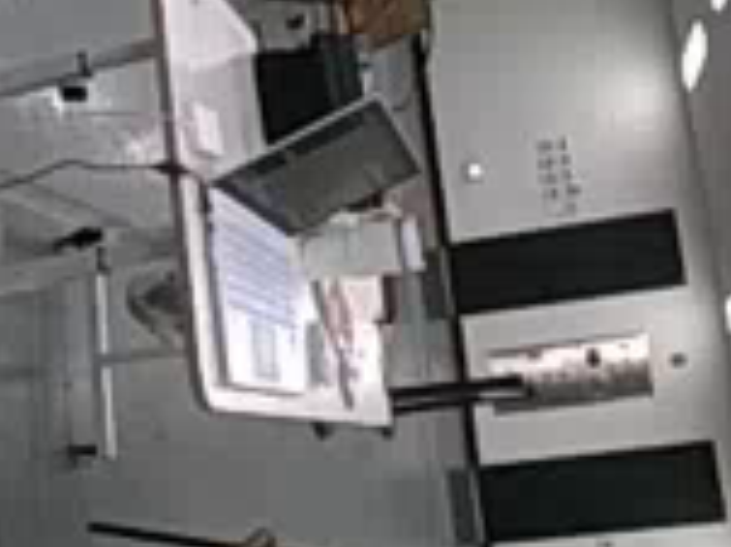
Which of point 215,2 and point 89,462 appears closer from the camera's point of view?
point 215,2

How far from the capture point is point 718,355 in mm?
8133

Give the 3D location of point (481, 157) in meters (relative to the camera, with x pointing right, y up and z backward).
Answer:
(0.871, 0.886, -8.026)

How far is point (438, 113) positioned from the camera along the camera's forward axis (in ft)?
26.333

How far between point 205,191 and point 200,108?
0.345ft

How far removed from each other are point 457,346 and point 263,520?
461.4cm

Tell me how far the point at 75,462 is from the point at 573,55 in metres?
6.290

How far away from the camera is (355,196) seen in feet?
5.008

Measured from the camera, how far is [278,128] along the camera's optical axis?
1583mm

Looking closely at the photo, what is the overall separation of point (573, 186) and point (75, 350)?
604.5cm

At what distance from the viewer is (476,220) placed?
26.508ft

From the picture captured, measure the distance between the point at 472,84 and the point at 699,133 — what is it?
171.0 centimetres

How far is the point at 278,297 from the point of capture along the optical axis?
149.2cm

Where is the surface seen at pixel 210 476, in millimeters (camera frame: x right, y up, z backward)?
(-483, -629, -3248)

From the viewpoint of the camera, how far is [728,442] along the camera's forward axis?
8329mm

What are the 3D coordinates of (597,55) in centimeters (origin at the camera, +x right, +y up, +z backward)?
(171.5, 162.3, -786.6)

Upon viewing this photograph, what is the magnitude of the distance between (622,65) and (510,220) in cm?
140.7

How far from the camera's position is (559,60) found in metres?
7.906

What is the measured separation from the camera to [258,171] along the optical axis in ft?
4.211
